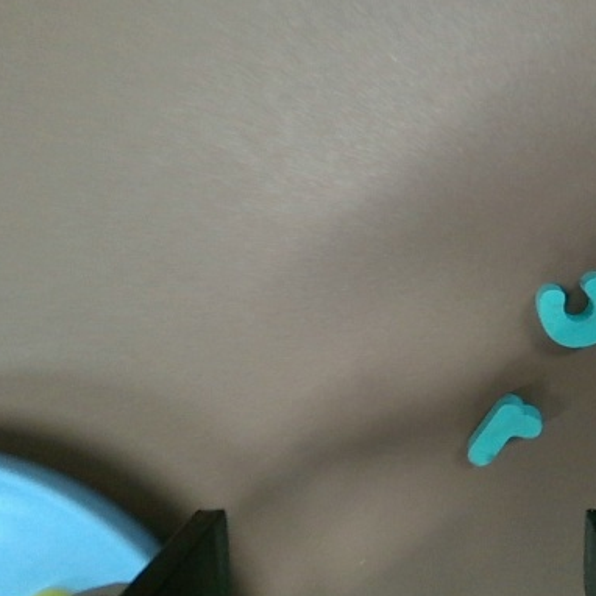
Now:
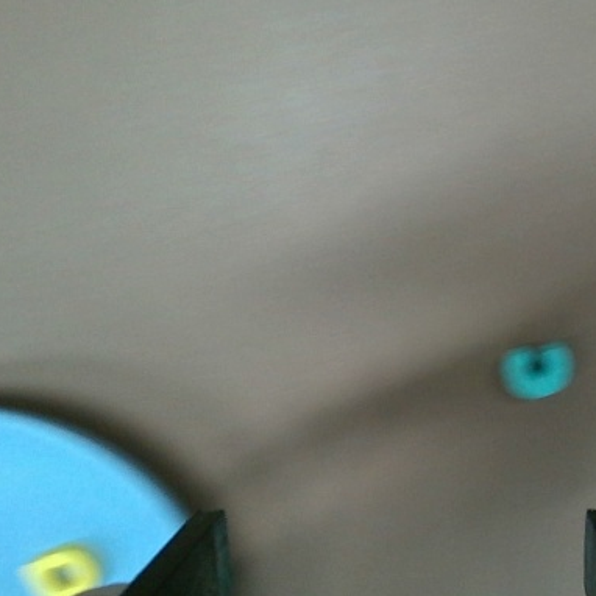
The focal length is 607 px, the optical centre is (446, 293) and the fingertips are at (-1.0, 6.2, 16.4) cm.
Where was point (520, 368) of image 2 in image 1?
[558, 308]
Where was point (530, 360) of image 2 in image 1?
[568, 297]
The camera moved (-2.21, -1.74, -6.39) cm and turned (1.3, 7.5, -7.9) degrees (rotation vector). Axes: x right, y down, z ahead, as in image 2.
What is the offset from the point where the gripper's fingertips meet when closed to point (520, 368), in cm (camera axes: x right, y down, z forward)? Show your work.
Same point in image 1: (558, 308)
Lens distortion: small
Corrected for the turn = (558, 308) rotated by (-1.3, -7.5, 7.9) degrees = (474, 331)
Parallax in x = 474 - 520 = -46 px
Pixels from centre = 474 - 446 = 28 px
Depth = (focal length * move right - pixels from centre * move ahead) / parallax = (607 * (-2.21) - 28 * (-6.39)) / (-46) = (-1341.47 - (-178.92)) / (-46) = -1162.55 / (-46) = 25.3 cm
Right of the camera = (x - centre x) * depth / focal length = (520 - 446) * 25.3 / 607 = 3.1 cm
Down from the camera = (y - centre y) * depth / focal length = (368 - 293) * 25.3 / 607 = 3.1 cm
Offset = (right, down, depth) - fingertips = (3.1, 3.1, 25.3) - (-1.0, 6.2, 16.4) = (4.1, -3.1, 8.9) cm
Would closing now pinch that exact spot? no
